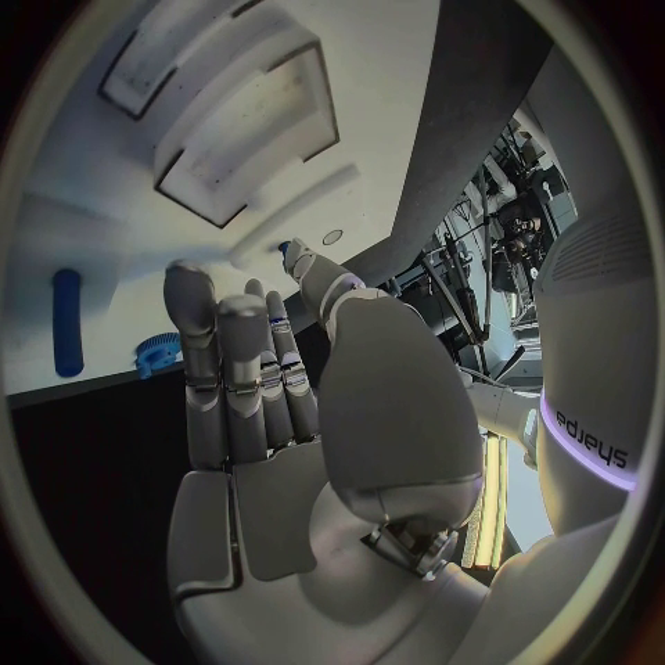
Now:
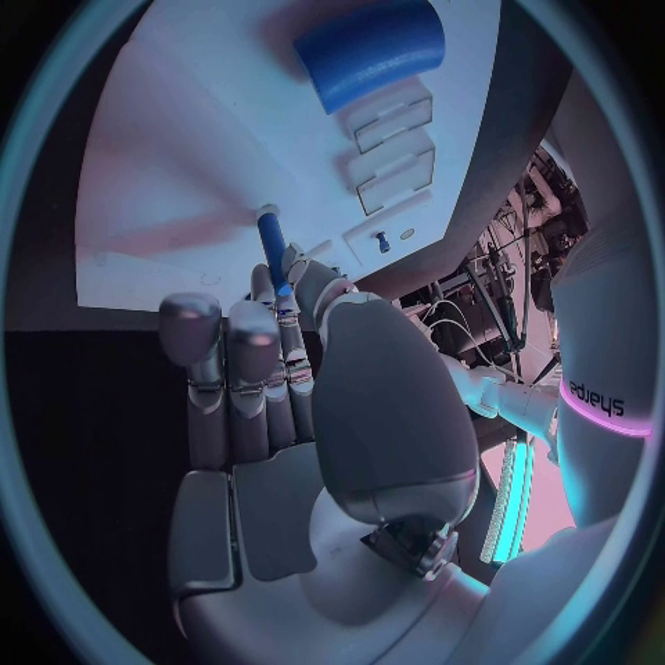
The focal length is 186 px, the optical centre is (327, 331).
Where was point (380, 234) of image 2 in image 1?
[282, 246]
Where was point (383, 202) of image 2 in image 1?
[246, 199]
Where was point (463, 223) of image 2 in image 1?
[416, 215]
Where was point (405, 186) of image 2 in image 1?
[283, 156]
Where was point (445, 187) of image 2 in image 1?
[383, 160]
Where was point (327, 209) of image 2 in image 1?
[171, 232]
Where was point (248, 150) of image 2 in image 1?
out of view
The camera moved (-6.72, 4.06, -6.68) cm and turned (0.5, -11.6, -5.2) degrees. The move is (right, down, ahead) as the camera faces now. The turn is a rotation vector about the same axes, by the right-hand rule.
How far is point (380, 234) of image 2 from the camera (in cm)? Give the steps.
Same point in image 1: (282, 246)
Lens distortion: too large to triangulate
Estimated depth ≈ 21.5 cm
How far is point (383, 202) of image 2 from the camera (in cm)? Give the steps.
Same point in image 1: (246, 199)
Lens distortion: too large to triangulate
Estimated depth ≈ 14.6 cm
